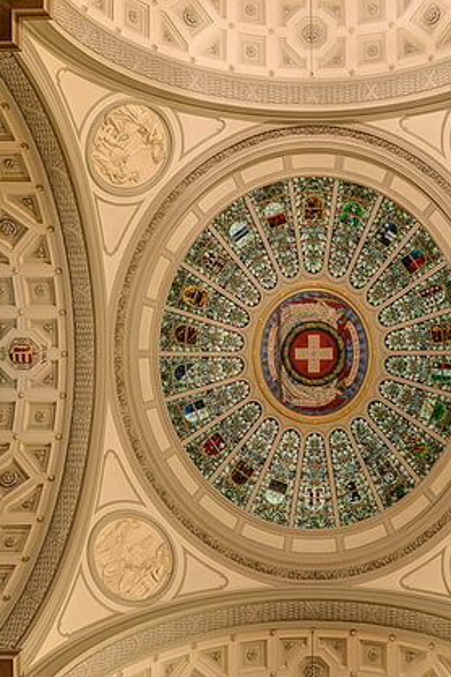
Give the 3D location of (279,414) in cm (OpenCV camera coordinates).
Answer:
(120, 167, 1946)

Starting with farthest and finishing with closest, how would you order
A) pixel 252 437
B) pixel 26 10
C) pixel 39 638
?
pixel 252 437, pixel 39 638, pixel 26 10

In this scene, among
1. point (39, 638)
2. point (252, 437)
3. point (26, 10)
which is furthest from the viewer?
point (252, 437)

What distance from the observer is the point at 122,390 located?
61.1 ft

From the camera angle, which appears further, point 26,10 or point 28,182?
point 28,182

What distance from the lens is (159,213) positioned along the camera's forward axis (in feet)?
60.6

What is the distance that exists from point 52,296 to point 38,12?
6037 millimetres

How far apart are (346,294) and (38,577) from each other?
8.45 m

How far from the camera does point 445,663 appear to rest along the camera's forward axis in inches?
700

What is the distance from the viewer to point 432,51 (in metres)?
17.6

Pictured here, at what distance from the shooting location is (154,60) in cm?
1762

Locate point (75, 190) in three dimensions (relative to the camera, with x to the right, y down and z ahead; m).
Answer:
(-2.81, -2.79, 17.39)

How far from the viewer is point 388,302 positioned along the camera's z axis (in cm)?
1903

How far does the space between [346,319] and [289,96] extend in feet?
15.8

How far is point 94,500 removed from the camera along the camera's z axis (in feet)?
59.7

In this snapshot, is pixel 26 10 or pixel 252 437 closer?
pixel 26 10

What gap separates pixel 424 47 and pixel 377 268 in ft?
15.0

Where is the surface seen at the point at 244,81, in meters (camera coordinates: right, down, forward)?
(0.40, -5.14, 18.14)

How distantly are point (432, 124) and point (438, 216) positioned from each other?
187 centimetres

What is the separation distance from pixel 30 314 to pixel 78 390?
5.86 feet

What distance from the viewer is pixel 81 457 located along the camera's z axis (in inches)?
717

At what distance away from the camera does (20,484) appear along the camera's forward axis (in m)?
18.2

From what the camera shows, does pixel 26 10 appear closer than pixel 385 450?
Yes
